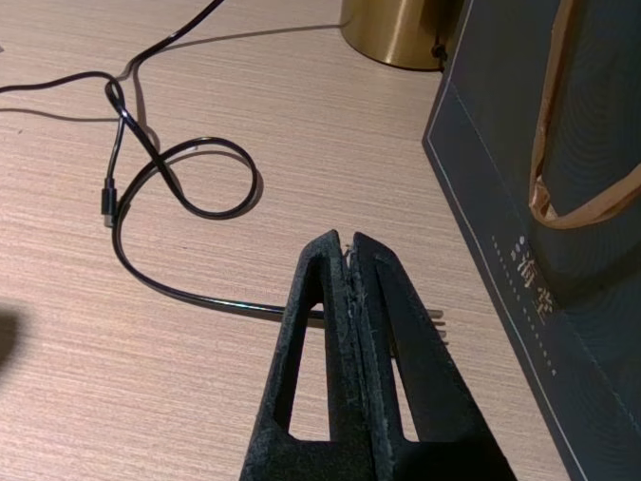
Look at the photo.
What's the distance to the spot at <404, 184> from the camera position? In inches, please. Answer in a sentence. The estimated depth of the spot at <404, 184> from the camera is 15.8 in.
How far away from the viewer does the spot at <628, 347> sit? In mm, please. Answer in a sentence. The estimated depth of the spot at <628, 347> from the camera is 242 mm.
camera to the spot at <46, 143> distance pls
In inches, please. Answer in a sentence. From the lens, the spot at <46, 143> is about 15.3 in away.
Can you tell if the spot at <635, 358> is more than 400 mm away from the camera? no
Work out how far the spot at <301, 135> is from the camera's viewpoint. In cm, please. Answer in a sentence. Seen from the camera, the spot at <301, 135> lies at a depth of 42.5 cm.
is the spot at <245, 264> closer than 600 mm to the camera yes
